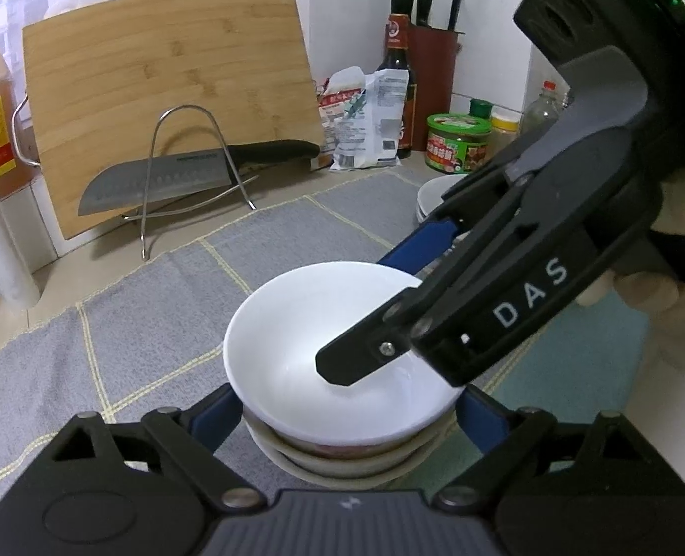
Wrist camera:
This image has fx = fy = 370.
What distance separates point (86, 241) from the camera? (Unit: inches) 15.6
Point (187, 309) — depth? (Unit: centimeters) 30.1
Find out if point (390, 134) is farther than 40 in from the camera No
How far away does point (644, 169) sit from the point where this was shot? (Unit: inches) 2.5
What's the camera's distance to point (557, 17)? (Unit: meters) 0.089
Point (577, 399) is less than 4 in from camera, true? No
